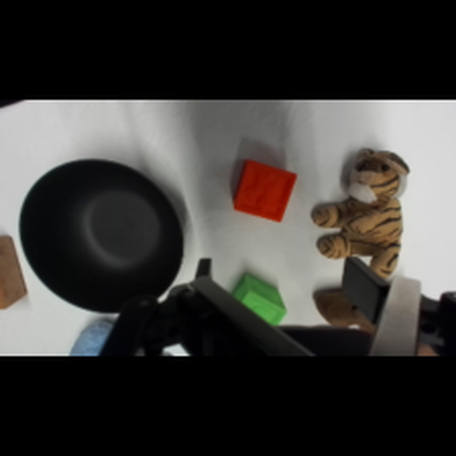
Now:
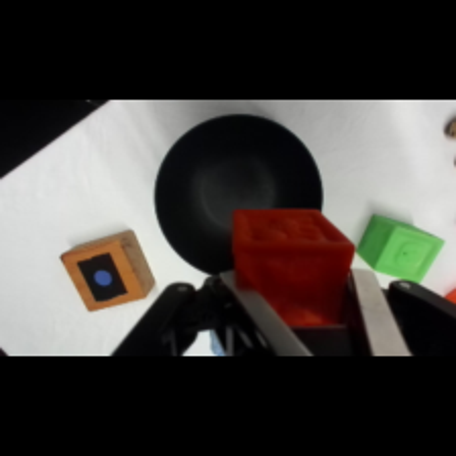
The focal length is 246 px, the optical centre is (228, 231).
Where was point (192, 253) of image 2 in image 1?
[57, 276]
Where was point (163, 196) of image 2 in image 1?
[34, 216]
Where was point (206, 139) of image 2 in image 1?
[91, 173]
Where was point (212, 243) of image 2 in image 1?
[88, 268]
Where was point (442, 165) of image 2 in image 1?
[307, 244]
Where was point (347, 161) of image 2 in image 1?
[229, 221]
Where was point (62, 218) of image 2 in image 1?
out of view
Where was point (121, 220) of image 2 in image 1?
[0, 224]
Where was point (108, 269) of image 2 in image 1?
out of view
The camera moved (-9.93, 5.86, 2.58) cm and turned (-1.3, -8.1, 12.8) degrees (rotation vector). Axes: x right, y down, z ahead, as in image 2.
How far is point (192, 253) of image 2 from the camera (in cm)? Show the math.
Match in image 1: (57, 276)
Lens distortion: small
Corrected for the turn = (57, 276) rotated by (1.3, 8.1, -12.8) degrees = (117, 297)
Shift in x = 117 - 192 = -75 px
Pixels from centre = 117 - 228 = -111 px
Depth = (focal length * move right - pixels from centre * move ahead) / shift = (246 * (-9.93) - (-111) * 2.58) / (-75) = (-2442.78 - (-286.38)) / (-75) = -2156.4 / (-75) = 28.8 cm
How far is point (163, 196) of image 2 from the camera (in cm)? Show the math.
Match in image 1: (34, 216)
Lens distortion: small
Corrected for the turn = (34, 216) rotated by (1.3, 8.1, -12.8) degrees = (86, 248)
Shift in x = 86 - 163 = -77 px
Pixels from centre = 86 - 228 = -142 px
Depth = (focal length * move right - pixels from centre * move ahead) / shift = (246 * (-9.93) - (-142) * 2.58) / (-77) = (-2442.78 - (-366.36)) / (-77) = -2076.42 / (-77) = 27.0 cm
